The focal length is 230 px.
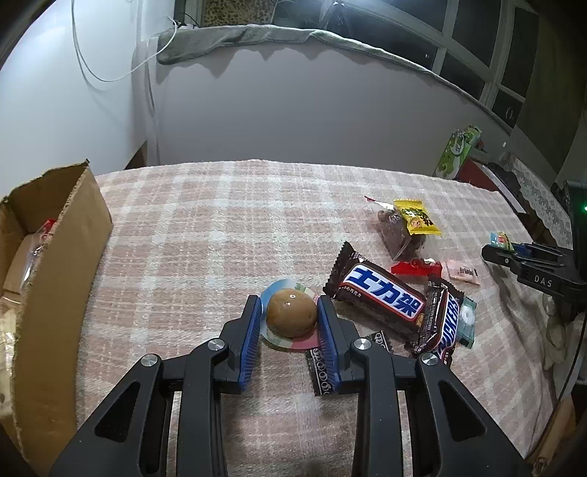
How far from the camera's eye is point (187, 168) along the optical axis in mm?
213

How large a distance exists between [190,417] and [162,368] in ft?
0.093

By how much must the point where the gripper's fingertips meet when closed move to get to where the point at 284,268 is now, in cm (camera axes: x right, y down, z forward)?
(-0.3, -1.8, 2.2)

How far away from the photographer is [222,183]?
203mm

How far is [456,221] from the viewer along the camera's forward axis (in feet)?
0.736

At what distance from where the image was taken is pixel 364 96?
54.3 cm

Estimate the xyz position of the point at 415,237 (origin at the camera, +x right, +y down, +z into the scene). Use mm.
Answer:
(95, -5, 150)

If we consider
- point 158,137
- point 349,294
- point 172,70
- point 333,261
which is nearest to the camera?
point 349,294

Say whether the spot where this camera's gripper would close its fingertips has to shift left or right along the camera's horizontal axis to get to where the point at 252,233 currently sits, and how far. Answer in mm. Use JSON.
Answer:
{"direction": "left", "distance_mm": 27}

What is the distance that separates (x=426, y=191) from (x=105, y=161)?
58.9 centimetres

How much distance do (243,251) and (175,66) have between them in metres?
0.588

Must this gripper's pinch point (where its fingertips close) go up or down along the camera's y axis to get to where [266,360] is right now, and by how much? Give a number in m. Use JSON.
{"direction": "down", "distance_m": 0.029}

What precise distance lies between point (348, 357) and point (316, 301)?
60 millimetres

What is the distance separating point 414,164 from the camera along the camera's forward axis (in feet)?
2.488

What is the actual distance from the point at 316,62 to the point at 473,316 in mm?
637

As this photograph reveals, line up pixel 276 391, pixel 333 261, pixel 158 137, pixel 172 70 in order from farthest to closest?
pixel 158 137 → pixel 172 70 → pixel 333 261 → pixel 276 391

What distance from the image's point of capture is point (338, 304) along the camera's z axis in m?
0.138

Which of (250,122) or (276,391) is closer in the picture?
(276,391)

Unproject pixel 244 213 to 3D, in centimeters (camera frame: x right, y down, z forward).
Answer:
(-3.6, -2.4, 18.1)

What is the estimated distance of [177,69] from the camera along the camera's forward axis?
40.4 cm

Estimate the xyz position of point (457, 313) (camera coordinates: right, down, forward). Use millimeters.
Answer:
(121, 50, 122)

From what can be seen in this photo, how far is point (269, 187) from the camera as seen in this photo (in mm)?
208

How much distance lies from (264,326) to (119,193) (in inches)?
7.82

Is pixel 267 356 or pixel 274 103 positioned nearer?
pixel 267 356

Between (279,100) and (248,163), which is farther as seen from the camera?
(279,100)

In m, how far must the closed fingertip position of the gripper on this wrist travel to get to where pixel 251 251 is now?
0.048

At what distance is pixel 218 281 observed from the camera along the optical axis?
13.9 cm
